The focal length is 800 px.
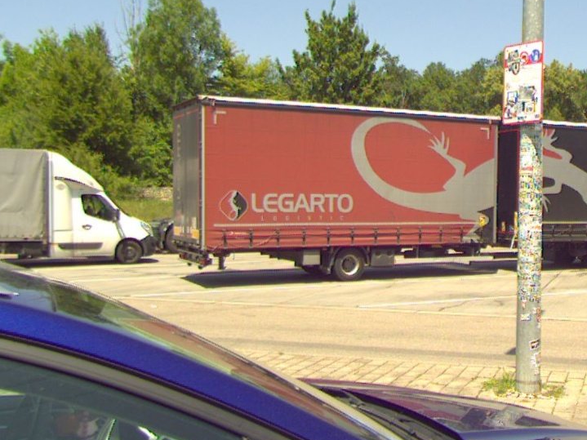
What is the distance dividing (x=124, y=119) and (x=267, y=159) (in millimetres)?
24768

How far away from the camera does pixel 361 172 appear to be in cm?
1923

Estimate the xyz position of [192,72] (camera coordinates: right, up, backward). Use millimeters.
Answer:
(-4885, 7124, -41879)

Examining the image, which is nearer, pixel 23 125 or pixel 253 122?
pixel 253 122

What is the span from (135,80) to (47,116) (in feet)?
18.8

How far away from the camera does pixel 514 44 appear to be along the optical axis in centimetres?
633

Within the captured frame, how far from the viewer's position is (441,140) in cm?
2005

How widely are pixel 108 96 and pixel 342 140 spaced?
22.7 m

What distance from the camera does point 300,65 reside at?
47.8m

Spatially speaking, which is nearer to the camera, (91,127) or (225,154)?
(225,154)

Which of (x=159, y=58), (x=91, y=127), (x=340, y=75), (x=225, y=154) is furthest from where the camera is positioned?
(x=340, y=75)

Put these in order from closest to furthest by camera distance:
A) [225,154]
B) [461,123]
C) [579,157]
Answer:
[225,154]
[461,123]
[579,157]

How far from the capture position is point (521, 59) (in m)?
6.25

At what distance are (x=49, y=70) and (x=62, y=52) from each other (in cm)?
101

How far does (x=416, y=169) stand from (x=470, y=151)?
65.6 inches

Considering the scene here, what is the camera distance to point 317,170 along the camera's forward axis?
1887 cm

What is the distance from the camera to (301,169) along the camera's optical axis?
18682mm

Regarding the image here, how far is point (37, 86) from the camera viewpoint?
40.6 meters

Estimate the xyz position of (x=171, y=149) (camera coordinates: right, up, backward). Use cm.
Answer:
(-283, 160, -1998)

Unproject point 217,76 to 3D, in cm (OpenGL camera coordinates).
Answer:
(-379, 719, -4341)

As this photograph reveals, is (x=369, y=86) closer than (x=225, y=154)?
No

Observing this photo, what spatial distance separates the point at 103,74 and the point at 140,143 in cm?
367

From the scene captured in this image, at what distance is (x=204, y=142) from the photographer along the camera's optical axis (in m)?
17.8
